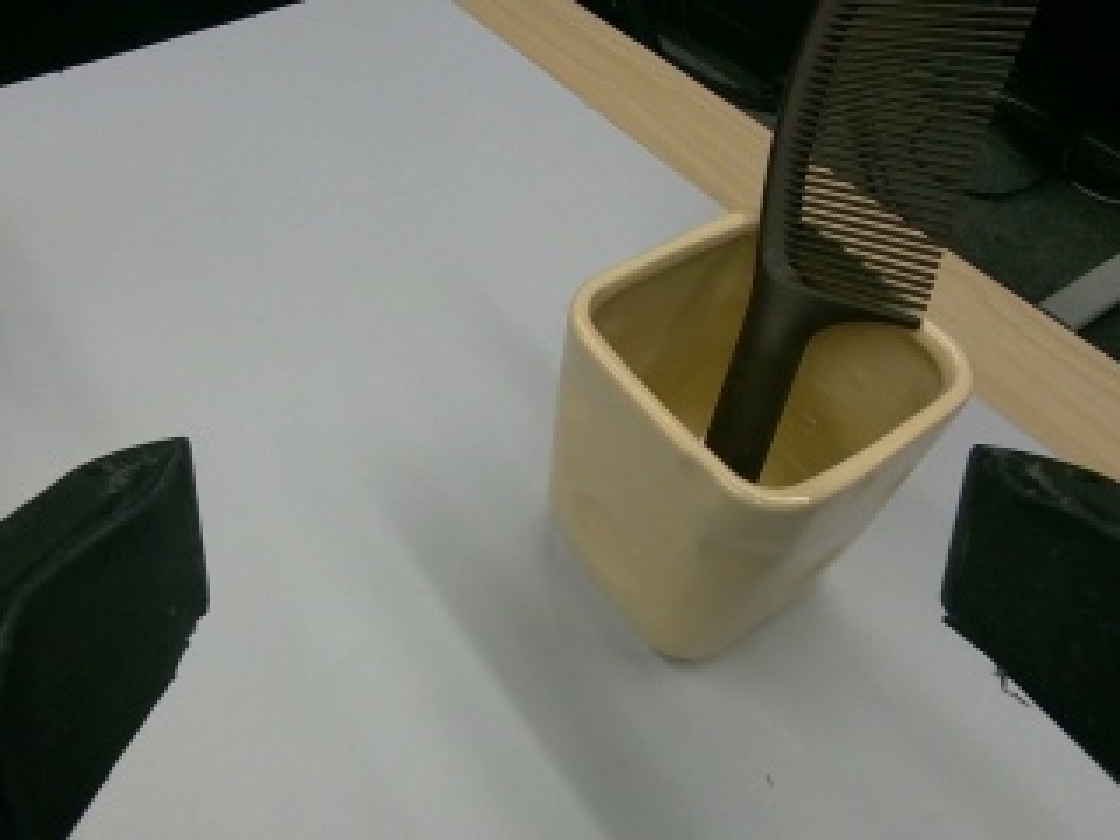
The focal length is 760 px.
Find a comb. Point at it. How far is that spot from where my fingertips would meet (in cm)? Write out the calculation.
Where the fingertips would meet: pixel (566, 463), depth ~ 11.2 cm
Comb: pixel (901, 71), depth ~ 17.7 cm
Forward = object depth - fingertip depth = 17.7 - 11.2 = 6.5 cm
Right of the fingertips ~ 8.3 cm
Down from the fingertips ~ -8.8 cm
Total distance = sqrt(forward**2 + right**2 + down**2) = sqrt(6.5**2 + 8.3**2 + (-8.8)**2) = 13.7 cm
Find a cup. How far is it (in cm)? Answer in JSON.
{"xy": [705, 547], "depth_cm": 18.4}
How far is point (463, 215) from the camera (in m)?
0.38
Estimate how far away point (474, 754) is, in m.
0.23
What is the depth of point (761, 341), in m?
0.21
